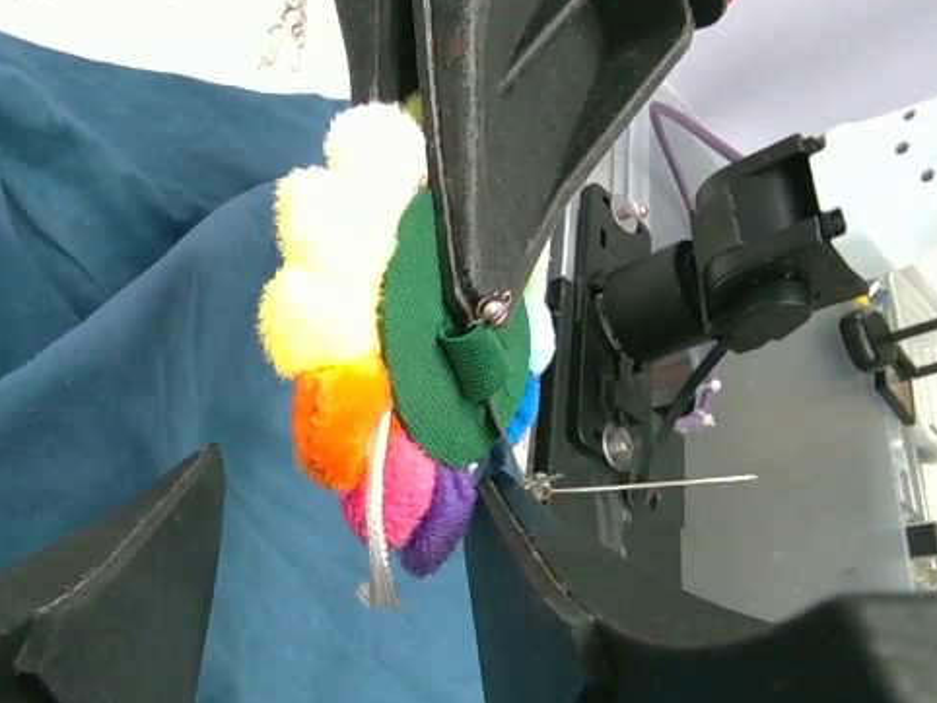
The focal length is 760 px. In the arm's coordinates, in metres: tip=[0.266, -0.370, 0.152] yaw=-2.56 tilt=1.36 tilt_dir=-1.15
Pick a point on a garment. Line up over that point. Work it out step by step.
Garment: pixel (12, 259)
Going straight down, the gripper lands at: (341, 471)
Error right in the image: about -0.051 m
Error up in the image: about 0.088 m
Image right, in the arm's axes = (cos(yaw), sin(yaw)) = (cos(-2.56), sin(-2.56)) = (-0.836, -0.549)
Image up, in the arm's axes = (-sin(yaw), cos(yaw)) = (0.549, -0.836)
Move = error right * image right + error up * image up = -0.051 * (-0.836, -0.549) + 0.088 * (0.549, -0.836) = (0.091, -0.046) m
New position = tip + move = (0.266, -0.370) + (0.091, -0.046) = (0.357, -0.416) m
Length of the move = sqrt(0.091^2 + (-0.046)^2) = 0.102 m
Already lined up (within 0.02 m)? 0.102 >= 0.02, so no
